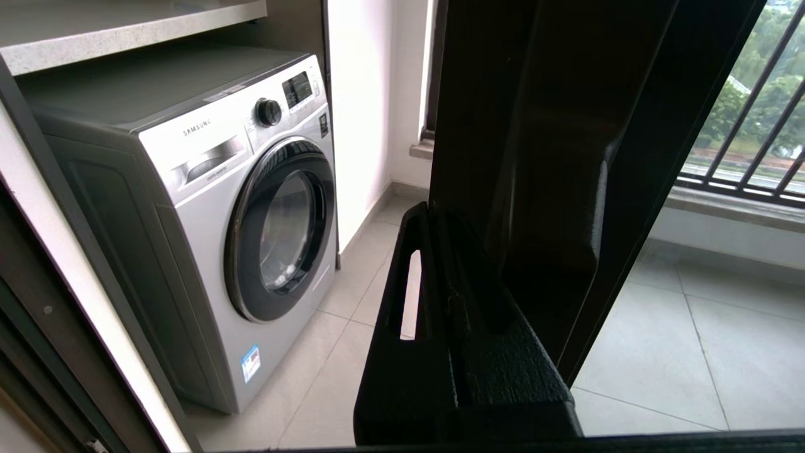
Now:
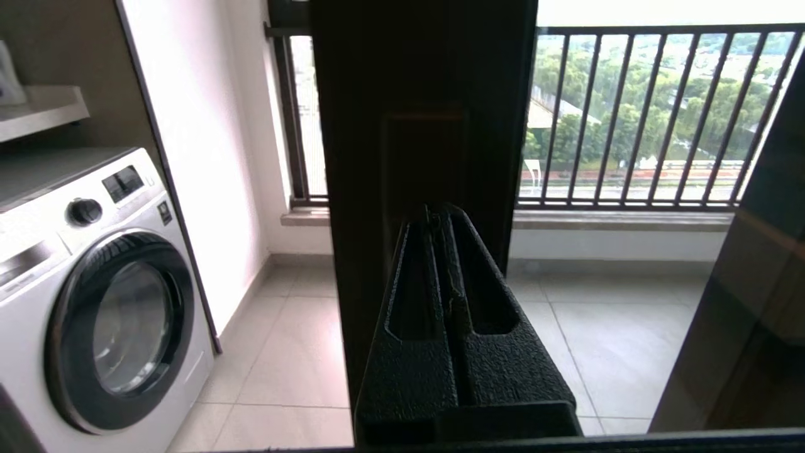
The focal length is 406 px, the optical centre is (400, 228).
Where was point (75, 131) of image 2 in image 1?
[252, 30]
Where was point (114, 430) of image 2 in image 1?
[263, 321]
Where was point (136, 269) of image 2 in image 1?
[295, 177]
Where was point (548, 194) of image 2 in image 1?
[716, 174]
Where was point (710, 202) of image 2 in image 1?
out of view
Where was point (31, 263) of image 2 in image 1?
[226, 156]
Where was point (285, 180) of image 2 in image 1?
[421, 110]
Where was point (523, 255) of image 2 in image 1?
[666, 238]
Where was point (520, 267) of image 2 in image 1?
[656, 250]
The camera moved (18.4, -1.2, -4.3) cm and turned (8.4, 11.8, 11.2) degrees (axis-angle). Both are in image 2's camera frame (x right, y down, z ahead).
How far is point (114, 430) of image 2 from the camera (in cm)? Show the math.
Match in image 1: (263, 321)
Lens distortion: small
Corrected for the turn = (263, 321) rotated by (-8.4, -11.8, -11.2) degrees = (182, 437)
Disparity in x = 182 - 114 = 68 px
Pixels from centre = 182 - 400 = -218 px
Depth = (focal length * move right - pixels from centre * move ahead) / disparity = (406 * 18.4 - (-218) * (-4.3)) / 68 = (7470.4 - 937.4) / 68 = 6533 / 68 = 96.1 cm
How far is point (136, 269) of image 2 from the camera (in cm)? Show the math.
Match in image 1: (295, 177)
Lens distortion: small
Corrected for the turn = (295, 177) rotated by (-8.4, -11.8, -11.2) degrees = (198, 267)
Disparity in x = 198 - 136 = 62 px
Pixels from centre = 198 - 400 = -202 px
Depth = (focal length * move right - pixels from centre * move ahead) / disparity = (406 * 18.4 - (-202) * (-4.3)) / 62 = (7470.4 - 868.6) / 62 = 6601.8 / 62 = 106.5 cm
